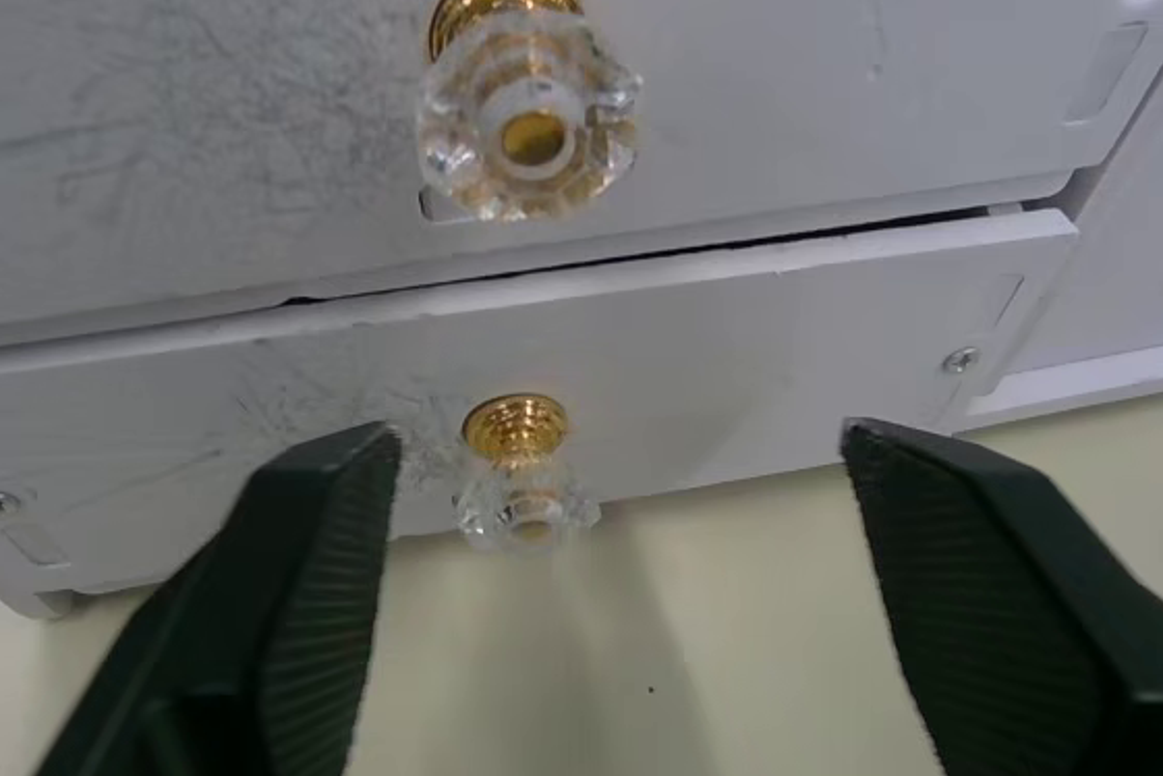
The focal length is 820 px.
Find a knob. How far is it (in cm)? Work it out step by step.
Position in the image: (525, 104)
Endpoints: (423, 85), (636, 99)
Span in the image = sqrt((636 - 423)**2 + (99 - 85)**2) = 213 px
Physical span ~ 1.7 cm
Depth = focal length * physical span / span in the image = 820 * 1.7 / 213 = 6.5 cm
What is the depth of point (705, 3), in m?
0.073
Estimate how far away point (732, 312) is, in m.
0.103
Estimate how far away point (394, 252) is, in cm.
8.8
